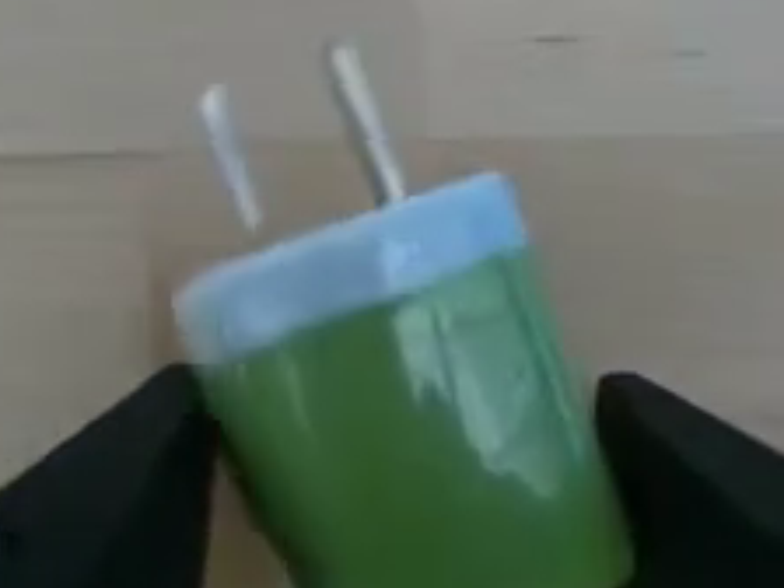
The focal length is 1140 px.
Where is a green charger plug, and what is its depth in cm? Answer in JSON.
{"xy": [397, 397], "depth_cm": 9.5}
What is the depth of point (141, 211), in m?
0.117
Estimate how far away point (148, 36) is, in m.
0.119
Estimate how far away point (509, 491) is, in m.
0.095
